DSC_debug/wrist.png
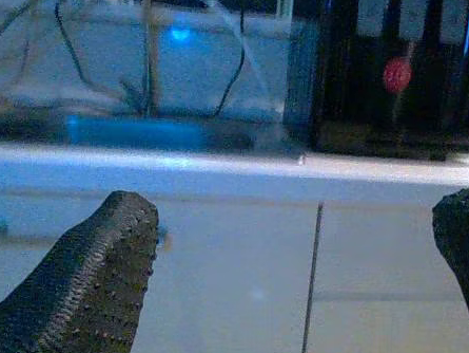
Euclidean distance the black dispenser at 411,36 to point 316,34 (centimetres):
14.4
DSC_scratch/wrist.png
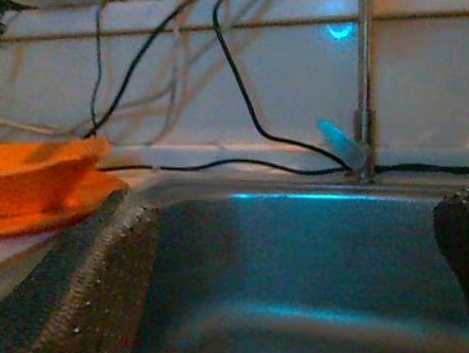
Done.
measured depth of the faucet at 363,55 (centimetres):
47.0
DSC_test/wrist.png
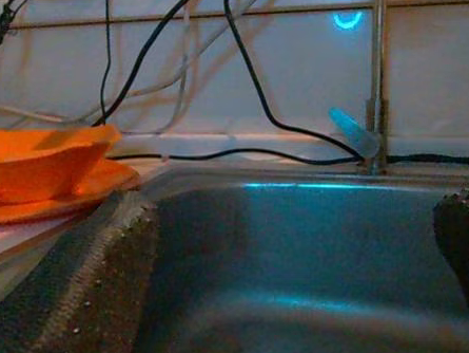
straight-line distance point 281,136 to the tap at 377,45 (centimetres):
17.2
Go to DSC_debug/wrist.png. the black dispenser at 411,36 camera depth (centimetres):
60.8
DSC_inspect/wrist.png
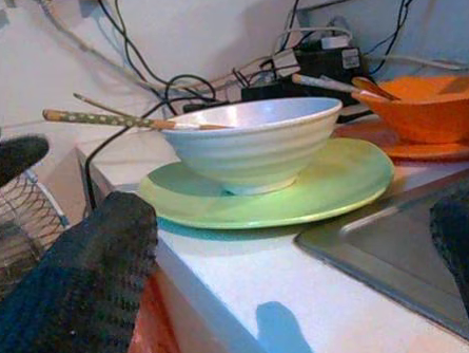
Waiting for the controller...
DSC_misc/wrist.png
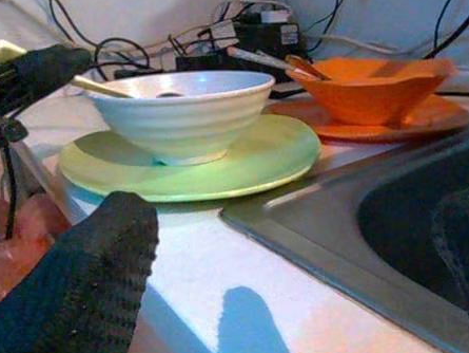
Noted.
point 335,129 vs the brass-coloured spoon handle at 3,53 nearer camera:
brass-coloured spoon handle at 3,53
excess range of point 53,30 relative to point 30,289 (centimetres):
71.9
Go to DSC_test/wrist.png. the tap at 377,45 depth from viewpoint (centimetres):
46.0
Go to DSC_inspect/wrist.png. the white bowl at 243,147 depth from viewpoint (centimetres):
31.1
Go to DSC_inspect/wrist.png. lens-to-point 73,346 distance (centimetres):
6.5
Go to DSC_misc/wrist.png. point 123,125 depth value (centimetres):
32.4
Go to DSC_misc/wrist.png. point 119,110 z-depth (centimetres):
31.4
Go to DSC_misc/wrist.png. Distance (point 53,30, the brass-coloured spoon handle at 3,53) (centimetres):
54.4
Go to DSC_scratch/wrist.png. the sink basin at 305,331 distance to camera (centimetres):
48.7
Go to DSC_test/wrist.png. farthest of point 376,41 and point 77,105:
point 77,105
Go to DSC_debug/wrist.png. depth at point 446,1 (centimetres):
59.5
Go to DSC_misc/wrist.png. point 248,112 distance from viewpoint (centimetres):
32.9
